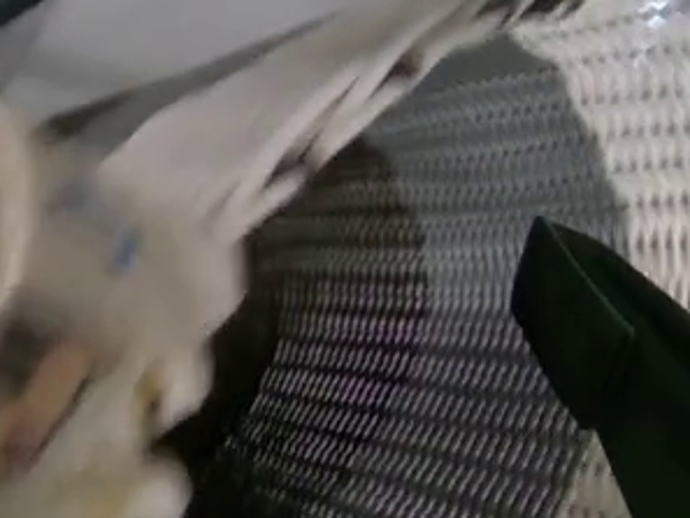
When pixel column 38, row 33 and pixel column 670, row 42 are compared by camera distance, the farther is pixel column 38, row 33.
Depth-wise, pixel column 382, row 298 exceeds pixel column 19, row 486 by 21.3 in.
Seen from the camera, pixel column 482, row 75 lies at a depth of 18.2 in.
The camera sees pixel column 456, row 481 at a depth of 20.1 in.
In this image, the depth of pixel column 551, row 56 is roughly 17.1 in.
The real-world distance between pixel column 382, row 298 and pixel column 670, row 42 is approximately 12.1 in.
